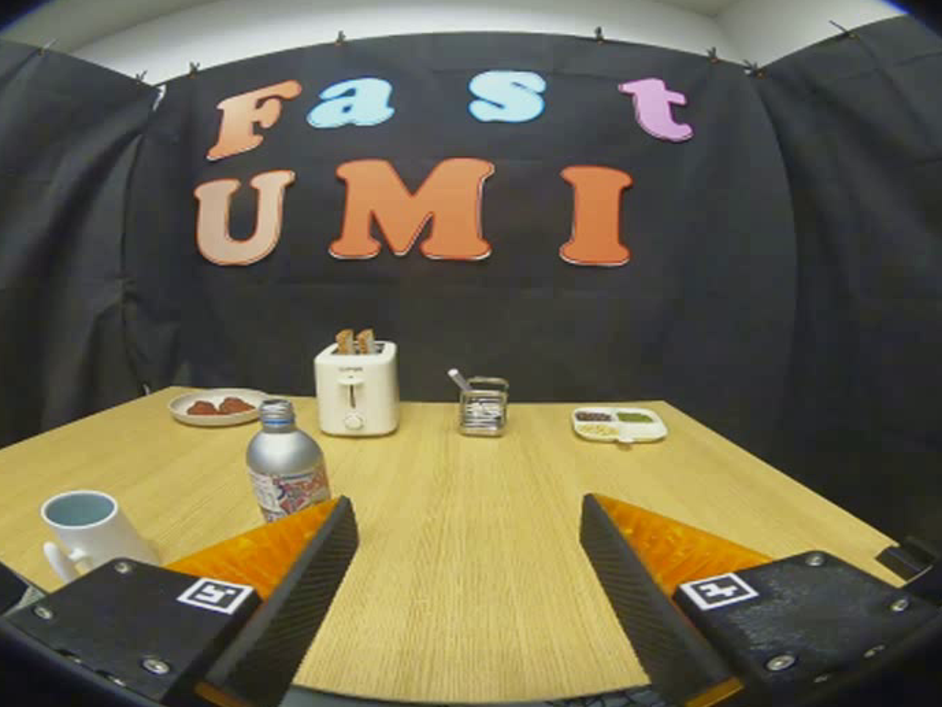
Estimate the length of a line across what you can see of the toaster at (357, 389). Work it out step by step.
Real span ≈ 14.8 cm
Endpoints: (317, 392), (398, 387)
Span in the image = √((398 − 317)² + (392 − 387)²) = 81 px
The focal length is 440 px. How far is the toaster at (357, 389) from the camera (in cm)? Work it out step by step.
Distance from the camera = focal length × real span / span in the image = 440 × 14.8 / 81 = 80.4 cm
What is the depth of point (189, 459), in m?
0.60
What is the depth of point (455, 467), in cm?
65.6
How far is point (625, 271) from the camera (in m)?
0.98
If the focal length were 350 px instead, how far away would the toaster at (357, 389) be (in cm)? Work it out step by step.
Distance from the camera = focal length × real span / span in the image = 350 × 14.8 / 81 = 64.0 cm
